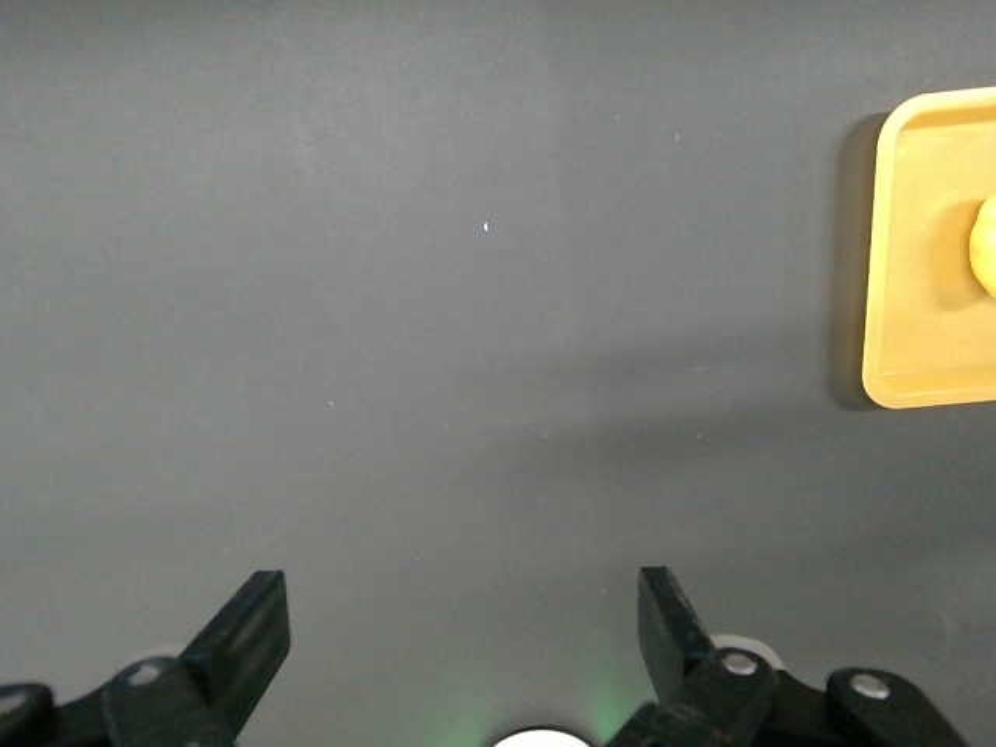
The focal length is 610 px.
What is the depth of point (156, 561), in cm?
61.6
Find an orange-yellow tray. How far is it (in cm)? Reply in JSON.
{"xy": [931, 312], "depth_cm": 54.5}
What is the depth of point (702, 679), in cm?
10.3
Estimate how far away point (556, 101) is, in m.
0.504
